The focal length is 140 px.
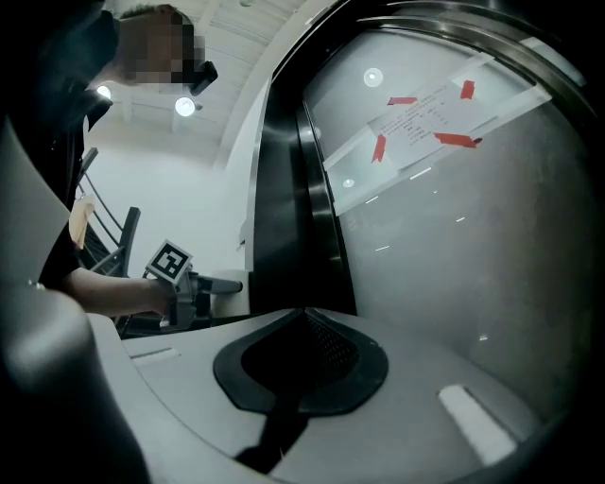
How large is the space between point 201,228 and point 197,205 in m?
0.645

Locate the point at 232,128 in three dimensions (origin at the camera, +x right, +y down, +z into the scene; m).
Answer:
(-2.058, -3.148, 3.234)

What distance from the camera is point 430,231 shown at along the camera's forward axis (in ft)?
0.766

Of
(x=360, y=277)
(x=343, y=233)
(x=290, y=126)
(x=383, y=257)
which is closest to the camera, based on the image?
(x=383, y=257)

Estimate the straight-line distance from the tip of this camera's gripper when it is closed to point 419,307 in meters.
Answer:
0.287

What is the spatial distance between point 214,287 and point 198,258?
3.307 metres

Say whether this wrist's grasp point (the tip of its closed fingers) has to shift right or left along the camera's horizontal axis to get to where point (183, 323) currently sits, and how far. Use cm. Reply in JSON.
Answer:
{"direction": "left", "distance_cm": 21.5}

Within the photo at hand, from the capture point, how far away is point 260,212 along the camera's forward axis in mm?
384

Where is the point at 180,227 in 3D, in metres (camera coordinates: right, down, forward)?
(-2.850, -0.243, 2.675)

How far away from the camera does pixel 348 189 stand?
1.363ft

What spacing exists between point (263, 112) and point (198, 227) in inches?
128.62

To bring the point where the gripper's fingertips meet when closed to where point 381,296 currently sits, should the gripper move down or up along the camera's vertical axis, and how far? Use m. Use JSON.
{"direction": "down", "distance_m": 0.085}

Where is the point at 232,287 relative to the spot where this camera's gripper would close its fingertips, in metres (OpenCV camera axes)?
(-0.139, 0.048, 0.156)

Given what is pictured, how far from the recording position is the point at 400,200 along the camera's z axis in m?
0.290

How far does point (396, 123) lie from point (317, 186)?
0.330 m

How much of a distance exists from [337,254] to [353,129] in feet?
1.419

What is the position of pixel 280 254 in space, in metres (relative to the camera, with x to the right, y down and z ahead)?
(-0.063, 0.045, 0.377)

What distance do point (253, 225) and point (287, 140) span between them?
49.6 centimetres

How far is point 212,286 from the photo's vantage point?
9.40 inches

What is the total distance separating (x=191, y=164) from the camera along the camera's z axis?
3241 millimetres

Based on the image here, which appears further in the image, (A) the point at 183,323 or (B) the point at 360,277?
(B) the point at 360,277

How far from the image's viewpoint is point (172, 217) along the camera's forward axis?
2.614m

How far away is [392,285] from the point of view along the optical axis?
0.283m

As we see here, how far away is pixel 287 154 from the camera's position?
0.557m

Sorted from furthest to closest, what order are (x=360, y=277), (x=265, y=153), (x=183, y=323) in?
1. (x=265, y=153)
2. (x=360, y=277)
3. (x=183, y=323)

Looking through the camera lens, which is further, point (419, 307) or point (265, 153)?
point (265, 153)
